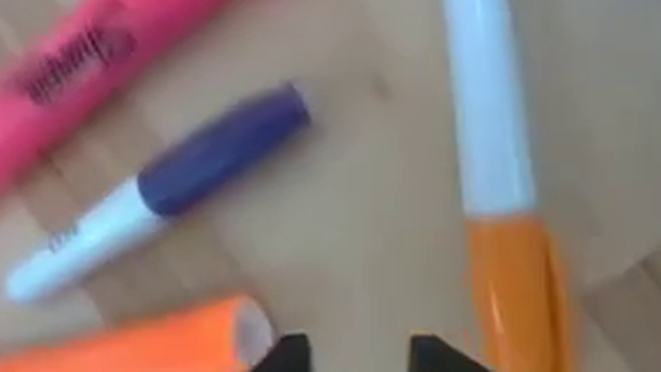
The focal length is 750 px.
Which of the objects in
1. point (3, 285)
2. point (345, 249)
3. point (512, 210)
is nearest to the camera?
point (512, 210)

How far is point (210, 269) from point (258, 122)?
0.035m

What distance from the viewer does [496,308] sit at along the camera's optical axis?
0.123 metres

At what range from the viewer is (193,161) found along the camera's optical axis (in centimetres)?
14.2

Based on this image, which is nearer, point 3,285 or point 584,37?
point 584,37

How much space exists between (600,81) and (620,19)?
1.0cm

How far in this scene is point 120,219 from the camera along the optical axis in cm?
14.8

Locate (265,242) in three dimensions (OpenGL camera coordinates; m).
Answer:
(-0.013, -0.011, -0.149)

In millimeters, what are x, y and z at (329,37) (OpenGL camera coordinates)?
(0, 27, -141)

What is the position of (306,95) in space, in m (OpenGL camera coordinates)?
(-0.005, 0.017, -0.143)

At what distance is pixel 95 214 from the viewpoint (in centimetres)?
15.2

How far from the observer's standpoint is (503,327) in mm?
123

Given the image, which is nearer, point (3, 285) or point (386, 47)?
point (386, 47)

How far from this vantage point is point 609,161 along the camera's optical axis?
127 millimetres

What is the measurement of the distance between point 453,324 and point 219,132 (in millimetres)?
57

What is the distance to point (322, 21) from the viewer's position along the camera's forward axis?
5.55 inches

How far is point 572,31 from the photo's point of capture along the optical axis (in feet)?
0.416

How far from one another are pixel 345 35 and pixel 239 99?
0.025m

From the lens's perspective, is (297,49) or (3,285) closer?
(297,49)

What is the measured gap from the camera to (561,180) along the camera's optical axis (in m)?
0.130

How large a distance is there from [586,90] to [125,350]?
0.102 meters

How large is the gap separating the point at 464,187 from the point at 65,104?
3.12 inches

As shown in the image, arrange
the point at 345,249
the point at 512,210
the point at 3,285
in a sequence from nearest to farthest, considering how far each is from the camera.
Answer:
the point at 512,210 < the point at 345,249 < the point at 3,285
